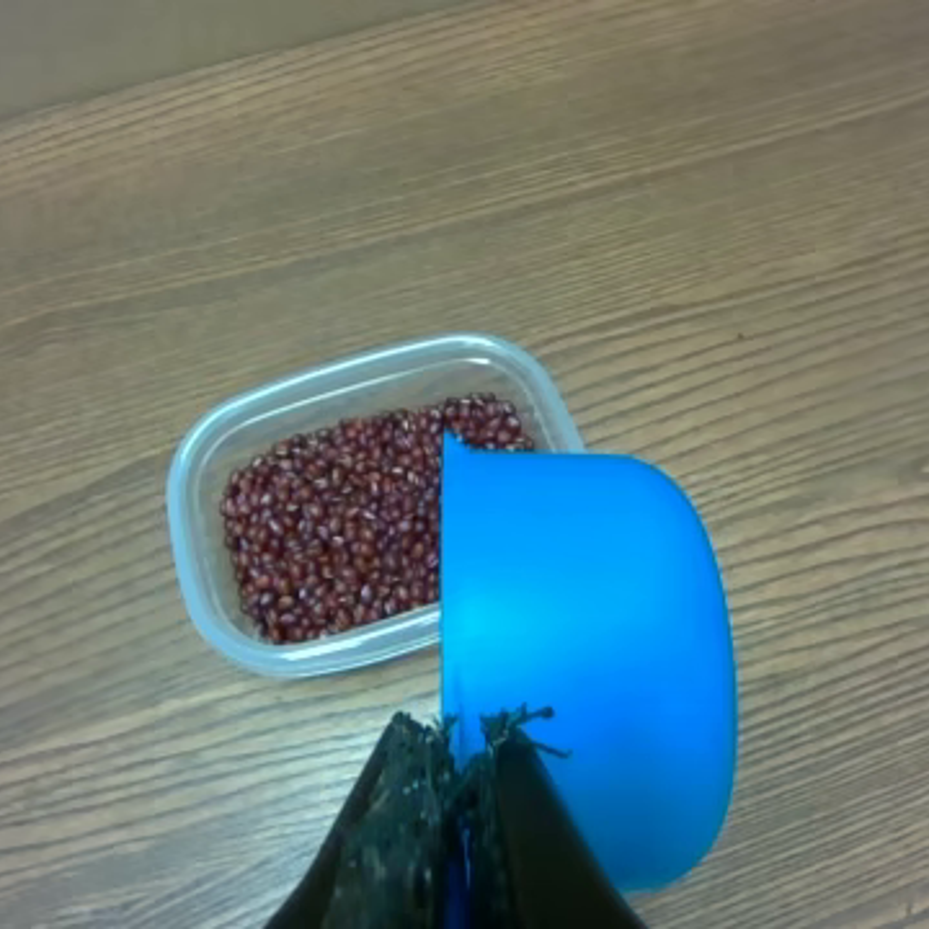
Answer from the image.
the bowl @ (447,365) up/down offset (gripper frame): 3.9 cm down
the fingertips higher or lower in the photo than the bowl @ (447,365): lower
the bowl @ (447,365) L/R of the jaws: left
